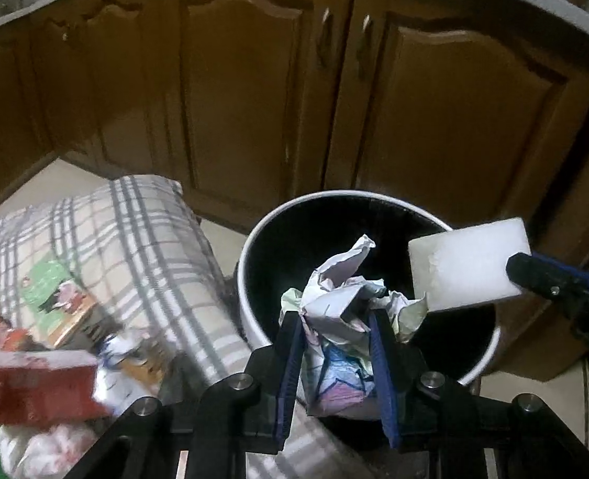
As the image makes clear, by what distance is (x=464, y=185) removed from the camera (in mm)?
574

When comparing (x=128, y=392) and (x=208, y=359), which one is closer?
(x=128, y=392)

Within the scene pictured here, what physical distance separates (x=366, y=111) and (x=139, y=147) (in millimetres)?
714

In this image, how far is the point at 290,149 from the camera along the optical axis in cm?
69.3

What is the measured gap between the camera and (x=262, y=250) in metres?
0.255

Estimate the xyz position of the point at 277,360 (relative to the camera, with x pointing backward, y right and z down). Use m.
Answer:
(-0.094, -0.006, 0.037)

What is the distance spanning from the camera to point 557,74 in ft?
1.147

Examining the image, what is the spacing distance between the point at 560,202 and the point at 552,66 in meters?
0.324

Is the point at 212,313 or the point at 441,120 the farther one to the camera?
the point at 441,120

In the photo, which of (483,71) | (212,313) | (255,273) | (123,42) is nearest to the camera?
(212,313)

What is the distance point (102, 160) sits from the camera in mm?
1049

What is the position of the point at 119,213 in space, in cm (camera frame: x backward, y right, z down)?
(-27.9, -17.0, -2.5)

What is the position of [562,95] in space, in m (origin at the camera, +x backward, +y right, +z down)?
(-0.367, 0.443, -0.248)

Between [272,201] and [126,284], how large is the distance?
1.996 feet

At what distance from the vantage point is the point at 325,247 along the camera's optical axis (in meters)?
0.316

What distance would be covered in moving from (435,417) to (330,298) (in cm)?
6.4

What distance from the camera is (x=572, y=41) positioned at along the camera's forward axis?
0.976 feet

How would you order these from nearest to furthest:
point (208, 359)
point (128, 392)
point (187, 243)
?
point (128, 392) < point (208, 359) < point (187, 243)

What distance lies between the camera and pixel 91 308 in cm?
18.8

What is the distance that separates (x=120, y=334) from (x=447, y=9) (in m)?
0.574

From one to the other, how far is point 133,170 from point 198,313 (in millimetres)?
974

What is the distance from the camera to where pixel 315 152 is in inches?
26.41

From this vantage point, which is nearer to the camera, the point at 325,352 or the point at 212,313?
the point at 325,352
